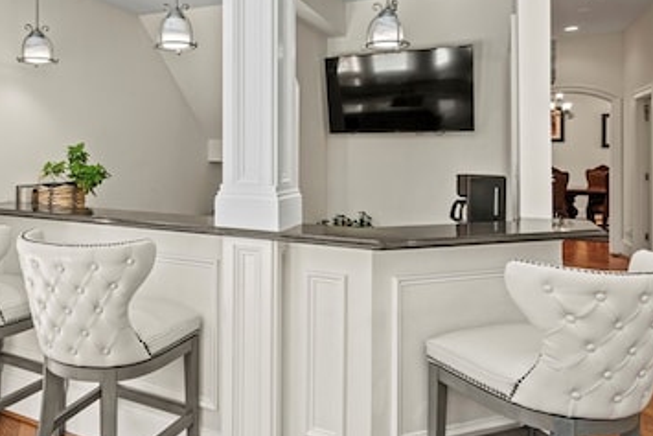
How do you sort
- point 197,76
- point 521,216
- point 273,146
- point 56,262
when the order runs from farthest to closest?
point 197,76, point 521,216, point 273,146, point 56,262

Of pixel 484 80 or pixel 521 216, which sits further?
pixel 484 80

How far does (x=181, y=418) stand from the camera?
2.20 m

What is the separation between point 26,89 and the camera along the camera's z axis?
3042mm

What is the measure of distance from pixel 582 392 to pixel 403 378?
613 millimetres

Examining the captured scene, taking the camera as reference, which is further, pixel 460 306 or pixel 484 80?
pixel 484 80

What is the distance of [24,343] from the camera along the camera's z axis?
2.71 metres

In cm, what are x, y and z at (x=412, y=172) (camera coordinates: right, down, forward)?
(72, -41, 509)

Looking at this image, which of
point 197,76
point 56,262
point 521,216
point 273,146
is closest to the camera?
point 56,262

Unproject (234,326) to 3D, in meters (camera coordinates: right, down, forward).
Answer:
(-0.35, 0.40, 2.16)

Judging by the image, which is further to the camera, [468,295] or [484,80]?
[484,80]

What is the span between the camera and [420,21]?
191 inches

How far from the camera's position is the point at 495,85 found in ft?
15.6

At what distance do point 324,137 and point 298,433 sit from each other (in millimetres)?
3344

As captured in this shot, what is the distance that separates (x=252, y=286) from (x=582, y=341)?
1038 millimetres

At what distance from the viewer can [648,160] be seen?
7407 millimetres

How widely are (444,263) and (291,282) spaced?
1.81ft

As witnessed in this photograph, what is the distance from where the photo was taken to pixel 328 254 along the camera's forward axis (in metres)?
2.11

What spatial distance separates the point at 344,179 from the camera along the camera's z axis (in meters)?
5.28

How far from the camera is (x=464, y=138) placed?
4.91 metres

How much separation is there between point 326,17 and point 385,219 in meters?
1.84

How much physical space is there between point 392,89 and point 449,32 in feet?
2.19

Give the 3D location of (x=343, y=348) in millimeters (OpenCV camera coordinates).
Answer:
(45, 456, 2120)
